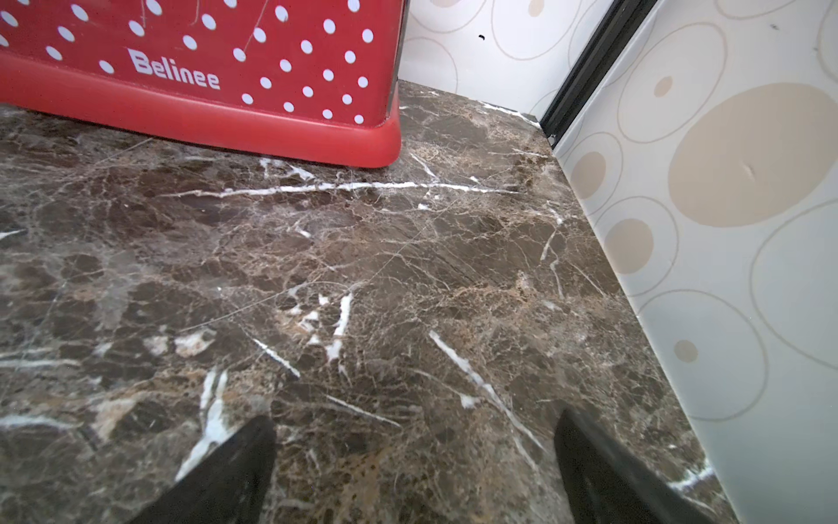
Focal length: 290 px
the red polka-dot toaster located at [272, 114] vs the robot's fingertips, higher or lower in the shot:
higher
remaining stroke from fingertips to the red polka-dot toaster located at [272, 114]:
14.8 cm
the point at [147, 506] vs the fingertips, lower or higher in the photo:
lower
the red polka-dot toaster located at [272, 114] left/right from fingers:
left: 9.7 cm
